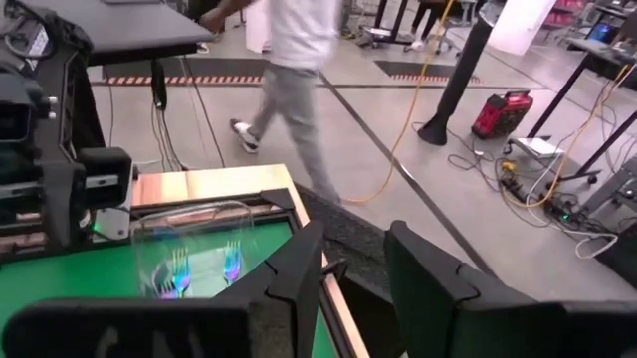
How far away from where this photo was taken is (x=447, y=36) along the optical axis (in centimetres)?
487.5

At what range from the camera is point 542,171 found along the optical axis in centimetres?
264.3

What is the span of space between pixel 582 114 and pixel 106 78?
4.830m

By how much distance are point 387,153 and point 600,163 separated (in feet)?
6.421

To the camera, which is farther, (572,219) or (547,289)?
(572,219)

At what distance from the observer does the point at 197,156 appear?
1998 mm

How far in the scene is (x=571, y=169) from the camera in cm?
265.7

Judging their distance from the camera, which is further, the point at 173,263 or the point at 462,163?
the point at 462,163

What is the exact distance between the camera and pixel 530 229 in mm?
2139

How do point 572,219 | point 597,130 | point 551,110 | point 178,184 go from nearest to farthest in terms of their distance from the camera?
1. point 178,184
2. point 572,219
3. point 551,110
4. point 597,130

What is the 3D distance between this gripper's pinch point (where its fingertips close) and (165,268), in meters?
0.505

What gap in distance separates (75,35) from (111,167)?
314 millimetres

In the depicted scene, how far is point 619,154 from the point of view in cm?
276.7

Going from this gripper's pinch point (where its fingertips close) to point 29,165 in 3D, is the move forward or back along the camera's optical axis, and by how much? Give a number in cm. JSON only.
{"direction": "forward", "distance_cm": 15.1}

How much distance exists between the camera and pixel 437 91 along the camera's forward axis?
3.547 metres

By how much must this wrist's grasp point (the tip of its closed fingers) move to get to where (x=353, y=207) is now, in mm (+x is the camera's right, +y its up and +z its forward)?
(176, -142, 1838)

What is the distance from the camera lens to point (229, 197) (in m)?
0.647

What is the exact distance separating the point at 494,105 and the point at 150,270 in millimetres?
2992

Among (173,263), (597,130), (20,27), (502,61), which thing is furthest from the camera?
(502,61)

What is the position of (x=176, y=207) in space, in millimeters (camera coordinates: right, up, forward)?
(-276, -50, 605)

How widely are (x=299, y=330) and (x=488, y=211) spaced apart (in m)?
2.422

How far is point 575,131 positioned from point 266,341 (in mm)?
4180

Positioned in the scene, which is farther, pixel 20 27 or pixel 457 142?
pixel 457 142

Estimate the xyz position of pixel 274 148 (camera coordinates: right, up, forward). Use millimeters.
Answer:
(-333, 220, 2217)

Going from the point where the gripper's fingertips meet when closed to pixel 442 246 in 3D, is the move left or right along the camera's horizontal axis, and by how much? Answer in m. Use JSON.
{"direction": "right", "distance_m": 0.681}

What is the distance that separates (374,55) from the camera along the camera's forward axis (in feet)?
13.312

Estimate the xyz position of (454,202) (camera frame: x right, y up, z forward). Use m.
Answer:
(0.898, -0.148, 2.197)
